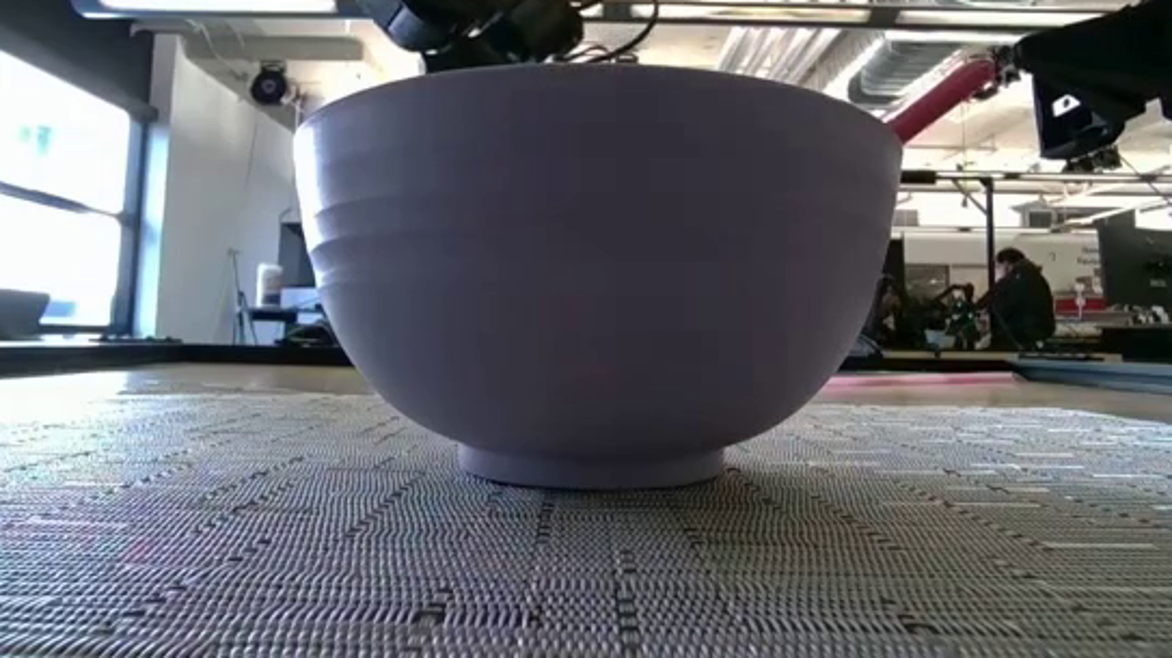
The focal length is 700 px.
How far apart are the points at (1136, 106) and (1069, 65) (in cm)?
5.0
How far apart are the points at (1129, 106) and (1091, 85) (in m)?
0.02
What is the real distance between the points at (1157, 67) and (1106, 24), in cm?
3.1
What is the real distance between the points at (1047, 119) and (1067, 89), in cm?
8.8
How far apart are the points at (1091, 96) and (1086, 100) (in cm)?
0.5
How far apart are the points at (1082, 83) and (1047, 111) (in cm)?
9.3
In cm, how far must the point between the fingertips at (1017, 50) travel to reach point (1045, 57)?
1.3
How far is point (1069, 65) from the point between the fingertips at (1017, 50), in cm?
2.4
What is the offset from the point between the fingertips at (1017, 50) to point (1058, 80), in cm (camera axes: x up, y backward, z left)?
-1.4, -0.4, -2.3
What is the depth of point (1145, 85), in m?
0.34
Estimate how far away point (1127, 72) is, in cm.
33.4
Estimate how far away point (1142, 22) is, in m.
0.34
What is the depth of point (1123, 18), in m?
0.34
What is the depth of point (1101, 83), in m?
0.34
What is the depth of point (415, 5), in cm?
54.8
